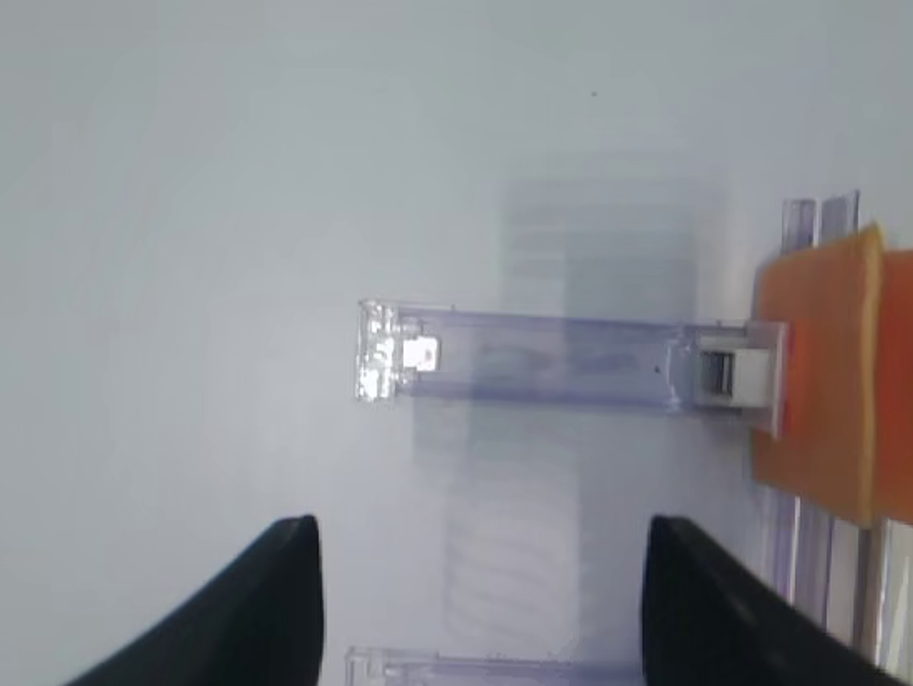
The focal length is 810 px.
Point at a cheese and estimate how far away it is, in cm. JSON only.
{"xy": [852, 379], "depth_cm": 23.2}
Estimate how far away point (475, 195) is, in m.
0.318
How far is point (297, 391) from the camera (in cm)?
32.1
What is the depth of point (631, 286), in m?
0.321
